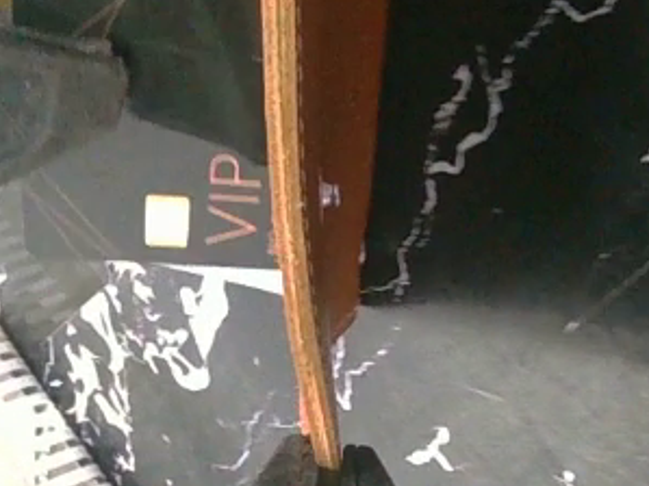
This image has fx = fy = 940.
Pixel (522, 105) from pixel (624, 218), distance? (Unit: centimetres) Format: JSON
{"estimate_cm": 2.6}
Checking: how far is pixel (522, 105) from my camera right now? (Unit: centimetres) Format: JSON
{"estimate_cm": 16.0}
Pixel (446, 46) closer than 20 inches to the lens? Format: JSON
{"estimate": true}
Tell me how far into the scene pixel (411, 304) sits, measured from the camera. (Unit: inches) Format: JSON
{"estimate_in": 7.6}
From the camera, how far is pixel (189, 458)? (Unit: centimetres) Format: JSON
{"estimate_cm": 29.1}
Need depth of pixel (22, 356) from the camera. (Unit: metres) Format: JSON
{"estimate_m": 0.379}
